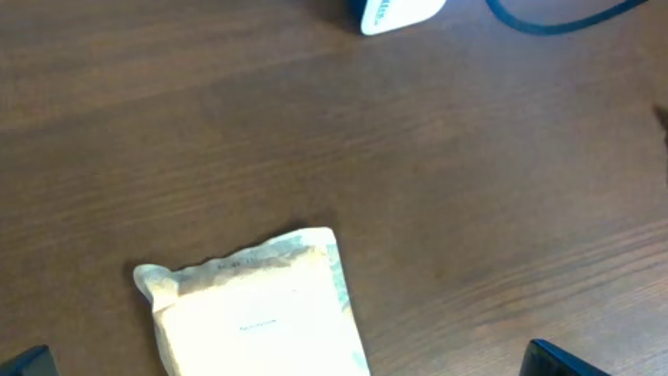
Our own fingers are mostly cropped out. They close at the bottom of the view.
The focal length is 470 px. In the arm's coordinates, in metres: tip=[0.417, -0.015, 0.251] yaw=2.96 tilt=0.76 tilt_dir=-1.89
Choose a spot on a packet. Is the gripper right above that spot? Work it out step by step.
Packet: pixel (254, 323)
Where the gripper would land: (244, 352)
Error right in the picture ≈ 0.007 m
Error up in the picture ≈ 0.019 m
Picture right, in the arm's axes = (cos(yaw), sin(yaw)) = (cos(2.96), sin(2.96)) = (-0.984, 0.181)
Picture up, in the arm's axes = (-sin(yaw), cos(yaw)) = (-0.181, -0.984)
Move = error right · picture right + error up · picture up = 0.007 · (-0.984, 0.181) + 0.019 · (-0.181, -0.984) = (-0.010, -0.017) m
Target = tip + move = (0.417, -0.015) + (-0.010, -0.017) = (0.407, -0.032) m
Distance to move = √((-0.010)² + (-0.017)²) = 0.01972 m
Lined up (within 0.02 m)? 0.01972 < 0.02, so yes
